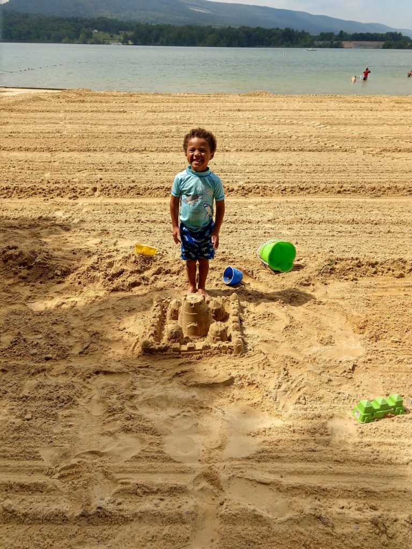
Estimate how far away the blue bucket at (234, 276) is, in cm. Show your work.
Endpoints: (222, 276), (243, 276)
True size ~ 21.1 cm
Apparent size = 243 - 222 = 21 px
Focal length ~ 420 px
Depth = focal length * true size / apparent size = 420 * 21.1 / 21 = 422.0 cm
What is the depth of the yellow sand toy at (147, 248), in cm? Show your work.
Endpoints: (134, 248), (157, 252)
True size ~ 26.2 cm
Apparent size = sqrt((157 - 134)**2 + (252 - 248)**2) = 23 px
Depth = focal length * true size / apparent size = 420 * 26.2 / 23 = 478.4 cm
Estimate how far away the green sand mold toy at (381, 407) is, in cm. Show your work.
Endpoints: (352, 414), (403, 403)
True size ~ 34.6 cm
Apparent size = sqrt((403 - 352)**2 + (414 - 403)**2) = 52 px
Depth = focal length * true size / apparent size = 420 * 34.6 / 52 = 279.5 cm
